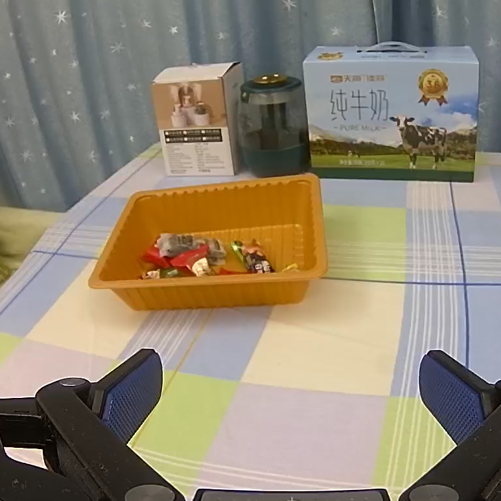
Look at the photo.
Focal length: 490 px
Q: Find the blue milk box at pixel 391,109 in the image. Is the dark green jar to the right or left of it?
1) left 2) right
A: 1)
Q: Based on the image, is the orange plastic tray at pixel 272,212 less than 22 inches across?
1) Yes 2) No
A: 1)
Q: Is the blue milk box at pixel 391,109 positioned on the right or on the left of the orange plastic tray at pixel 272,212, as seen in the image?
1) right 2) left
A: 1)
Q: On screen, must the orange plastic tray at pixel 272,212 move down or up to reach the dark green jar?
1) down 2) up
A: 2)
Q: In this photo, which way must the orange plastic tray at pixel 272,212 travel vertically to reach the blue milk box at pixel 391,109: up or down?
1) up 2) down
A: 1)
